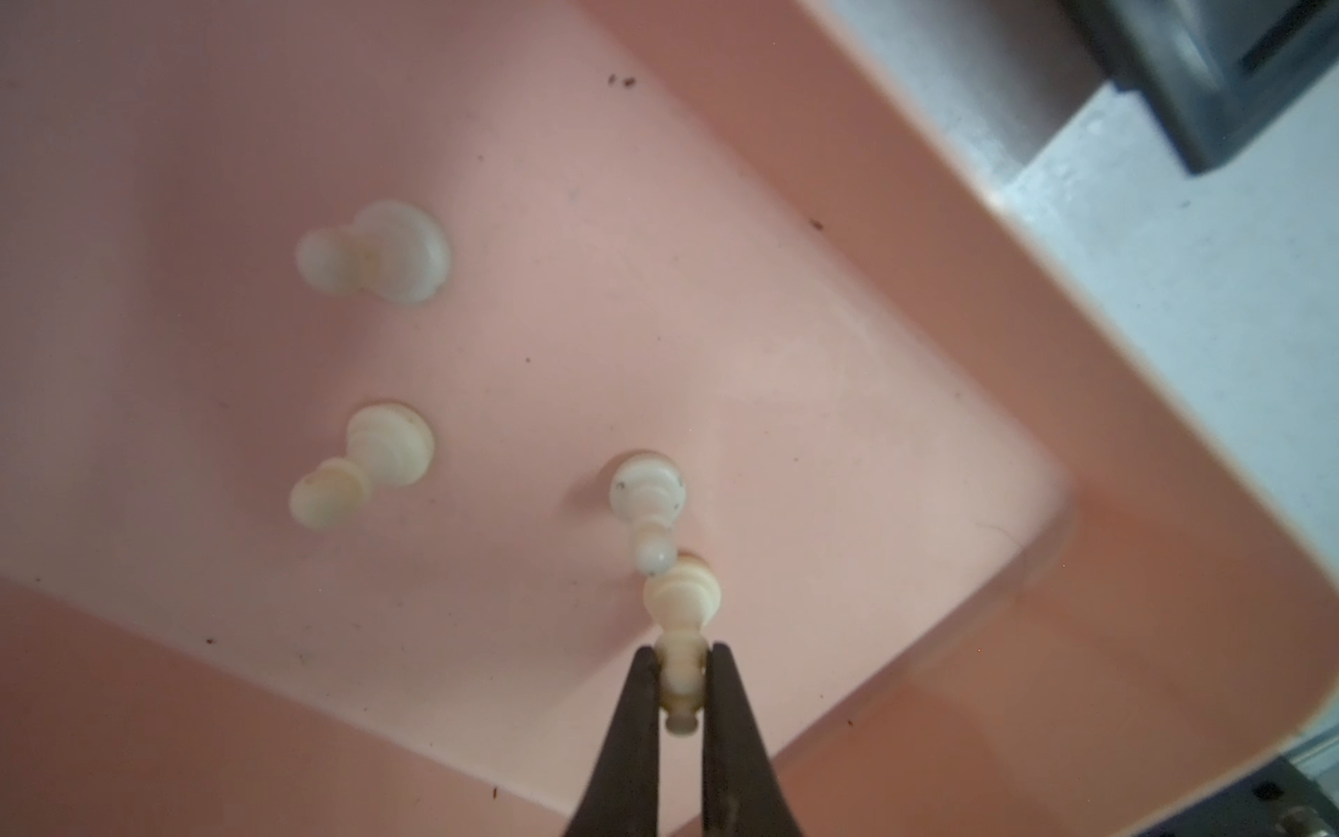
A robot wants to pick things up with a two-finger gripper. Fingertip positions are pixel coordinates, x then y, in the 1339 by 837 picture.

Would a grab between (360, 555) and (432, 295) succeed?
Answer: Yes

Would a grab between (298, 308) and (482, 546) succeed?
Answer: Yes

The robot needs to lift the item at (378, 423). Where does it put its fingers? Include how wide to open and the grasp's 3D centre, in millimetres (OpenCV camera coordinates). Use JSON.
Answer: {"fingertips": [[371, 509], [415, 361]], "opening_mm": 34, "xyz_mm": [-54, 5, 90]}

